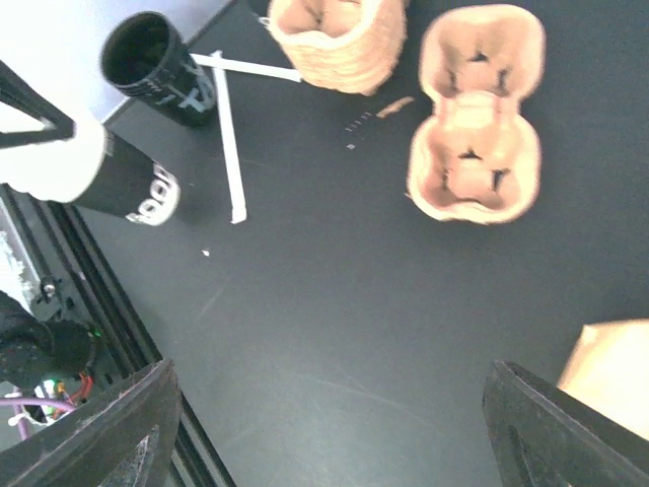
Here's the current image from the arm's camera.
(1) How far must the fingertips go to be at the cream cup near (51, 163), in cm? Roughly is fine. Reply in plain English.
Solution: The cream cup near (51, 163) sits 32cm from the gripper's fingertips.
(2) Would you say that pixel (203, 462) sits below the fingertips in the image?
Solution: Yes.
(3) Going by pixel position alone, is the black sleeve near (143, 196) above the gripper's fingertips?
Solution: Yes.
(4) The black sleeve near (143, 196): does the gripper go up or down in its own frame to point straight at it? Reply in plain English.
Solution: In the gripper frame, the vertical direction toward the black sleeve near (143, 196) is down.
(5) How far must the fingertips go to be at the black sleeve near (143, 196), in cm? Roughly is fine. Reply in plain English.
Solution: The black sleeve near (143, 196) sits 35cm from the gripper's fingertips.
